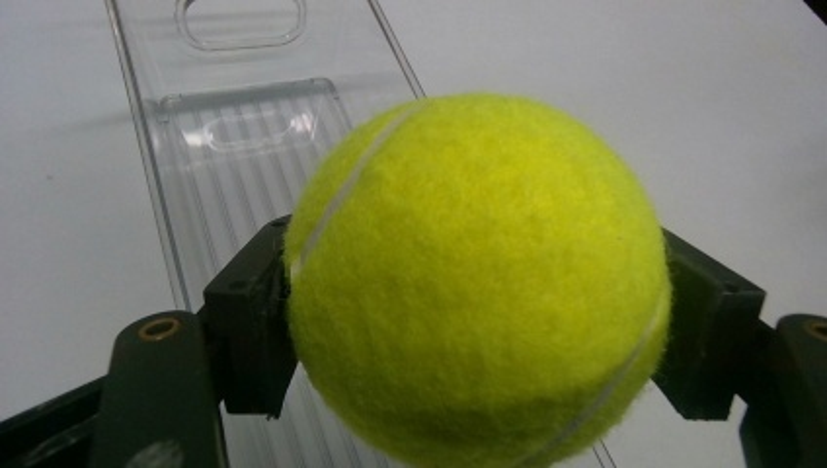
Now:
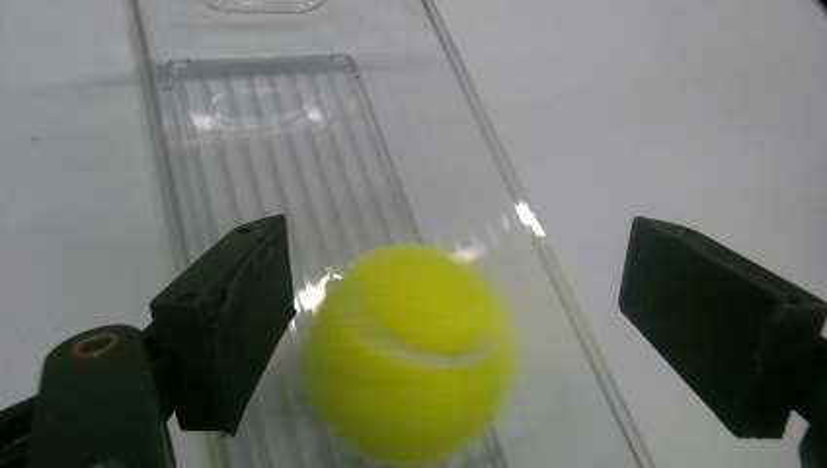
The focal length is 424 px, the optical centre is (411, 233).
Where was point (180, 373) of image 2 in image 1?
on the gripper
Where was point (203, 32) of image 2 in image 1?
[193, 68]
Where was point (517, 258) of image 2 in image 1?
hidden
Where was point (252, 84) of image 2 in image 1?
[240, 112]
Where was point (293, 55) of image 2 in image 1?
[275, 82]
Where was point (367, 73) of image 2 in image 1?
[345, 93]
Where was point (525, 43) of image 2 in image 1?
[493, 53]
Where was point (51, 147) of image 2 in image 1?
[64, 182]
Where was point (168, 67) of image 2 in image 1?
[163, 103]
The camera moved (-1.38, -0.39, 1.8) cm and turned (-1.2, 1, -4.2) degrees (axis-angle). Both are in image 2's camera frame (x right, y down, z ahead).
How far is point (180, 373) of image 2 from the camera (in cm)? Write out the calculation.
Match in image 1: it moves with the camera, so can't triangulate
Depth ≈ 6.8 cm
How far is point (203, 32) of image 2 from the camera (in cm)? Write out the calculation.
Match in image 1: (193, 68)
Lens distortion: small
Without the rotation = (193, 68) rotated by (1.2, -1, 4.2) degrees = (195, 40)
Shift in x = 195 - 203 = -8 px, too small to triangulate
Depth ≈ 21.5 cm
